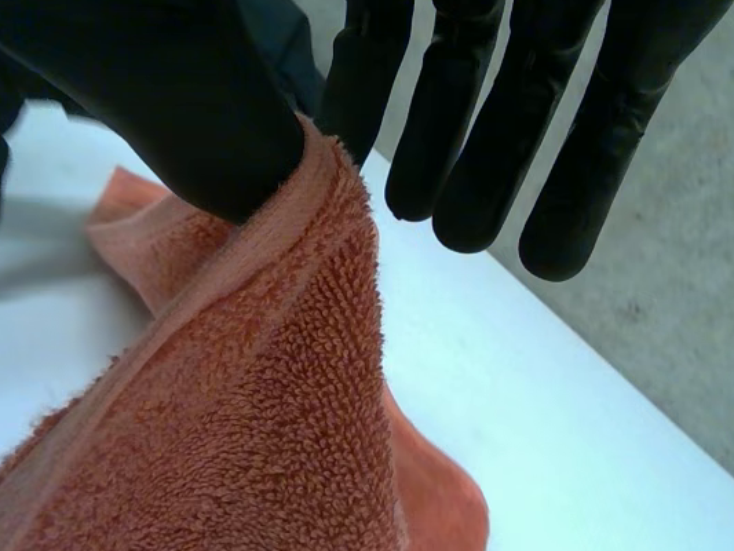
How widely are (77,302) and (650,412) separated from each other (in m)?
0.627

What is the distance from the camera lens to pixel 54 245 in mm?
364

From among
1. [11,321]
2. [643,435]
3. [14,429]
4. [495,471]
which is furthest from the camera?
[643,435]

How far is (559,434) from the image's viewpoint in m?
0.497

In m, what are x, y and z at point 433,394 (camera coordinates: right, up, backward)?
(0.054, -0.097, -0.443)

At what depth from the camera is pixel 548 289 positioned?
739 mm

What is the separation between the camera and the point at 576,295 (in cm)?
71.8

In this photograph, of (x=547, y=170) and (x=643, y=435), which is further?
(x=547, y=170)

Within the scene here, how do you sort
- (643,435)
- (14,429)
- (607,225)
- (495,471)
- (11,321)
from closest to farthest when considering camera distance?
(14,429) → (11,321) → (495,471) → (643,435) → (607,225)

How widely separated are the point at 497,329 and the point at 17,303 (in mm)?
448

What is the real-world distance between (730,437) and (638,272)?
0.222 metres

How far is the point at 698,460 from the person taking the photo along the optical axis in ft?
2.017

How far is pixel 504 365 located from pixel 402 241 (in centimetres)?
19.4

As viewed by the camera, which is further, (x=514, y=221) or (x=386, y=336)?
(x=514, y=221)

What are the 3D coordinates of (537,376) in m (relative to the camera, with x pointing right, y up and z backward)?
(0.178, -0.105, -0.561)

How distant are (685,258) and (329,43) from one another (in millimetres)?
642

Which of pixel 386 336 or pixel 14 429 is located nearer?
pixel 14 429

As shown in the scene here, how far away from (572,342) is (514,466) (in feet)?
1.011

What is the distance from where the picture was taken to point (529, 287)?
0.753 metres

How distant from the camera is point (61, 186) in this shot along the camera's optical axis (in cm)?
41.2

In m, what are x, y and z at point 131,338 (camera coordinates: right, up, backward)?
(-0.140, -0.037, -0.329)

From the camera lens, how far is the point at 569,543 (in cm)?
39.0

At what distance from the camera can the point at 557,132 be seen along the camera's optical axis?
2.310ft
